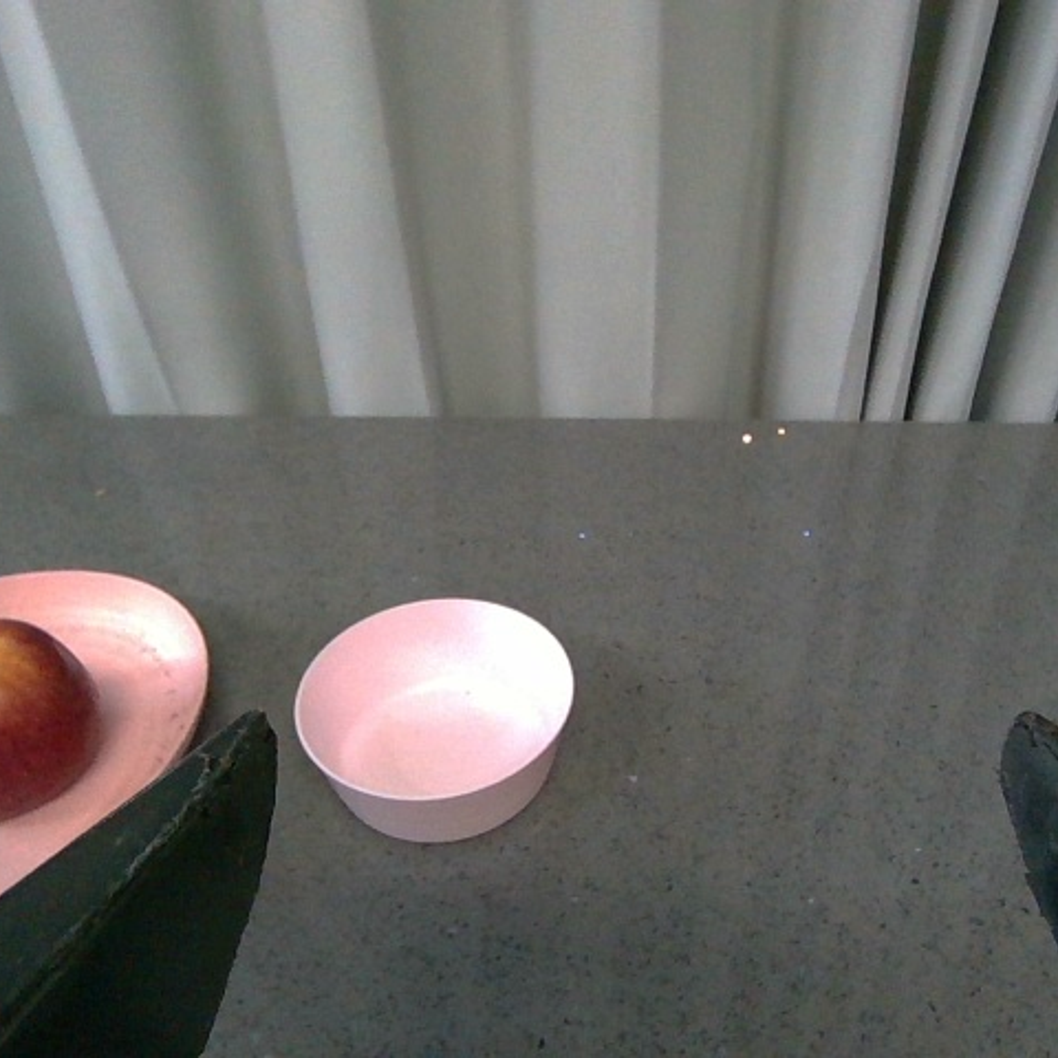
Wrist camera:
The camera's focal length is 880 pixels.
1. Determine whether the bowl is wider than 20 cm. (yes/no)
no
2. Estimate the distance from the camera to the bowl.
43.3 cm
